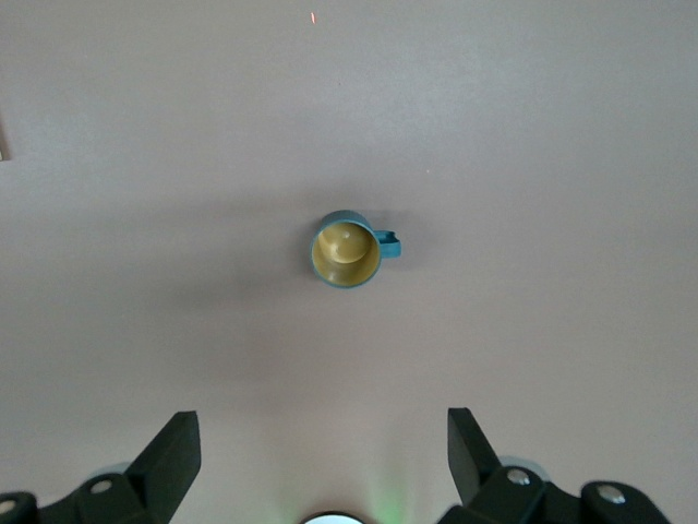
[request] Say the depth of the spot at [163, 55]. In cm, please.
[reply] 51.0 cm.
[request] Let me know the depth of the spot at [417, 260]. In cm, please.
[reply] 58.5 cm.
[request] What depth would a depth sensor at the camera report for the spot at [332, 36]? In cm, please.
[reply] 50.5 cm.
